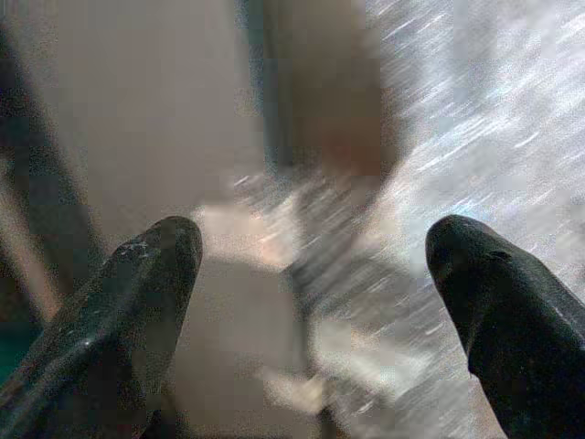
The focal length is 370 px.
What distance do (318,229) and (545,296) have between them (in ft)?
0.416

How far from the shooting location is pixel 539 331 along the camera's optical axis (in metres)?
0.061

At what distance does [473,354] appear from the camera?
7.9 cm

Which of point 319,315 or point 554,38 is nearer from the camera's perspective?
point 554,38

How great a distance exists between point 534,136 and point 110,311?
15.5 cm

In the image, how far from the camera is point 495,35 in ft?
0.418

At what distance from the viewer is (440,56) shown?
12.7 cm

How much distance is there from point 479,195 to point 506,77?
1.78 inches

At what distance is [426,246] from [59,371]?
0.285 ft

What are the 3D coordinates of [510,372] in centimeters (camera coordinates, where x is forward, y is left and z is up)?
(6.8, -3.9, -2.8)

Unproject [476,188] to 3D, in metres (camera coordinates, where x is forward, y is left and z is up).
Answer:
(0.151, -0.074, 0.012)

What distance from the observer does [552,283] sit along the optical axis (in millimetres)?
66

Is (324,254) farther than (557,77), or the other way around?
(324,254)

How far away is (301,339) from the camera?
24.6 centimetres

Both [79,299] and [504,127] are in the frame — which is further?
[504,127]

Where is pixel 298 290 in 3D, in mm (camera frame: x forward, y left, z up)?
(218, -3, -41)

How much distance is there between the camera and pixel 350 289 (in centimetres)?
19.3

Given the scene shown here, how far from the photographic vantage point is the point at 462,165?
0.146 metres

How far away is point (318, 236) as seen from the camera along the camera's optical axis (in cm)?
18.8

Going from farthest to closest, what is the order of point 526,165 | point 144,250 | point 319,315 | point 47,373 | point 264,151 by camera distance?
point 319,315 → point 264,151 → point 526,165 → point 144,250 → point 47,373

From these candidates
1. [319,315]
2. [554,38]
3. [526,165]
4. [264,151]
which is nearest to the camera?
[554,38]
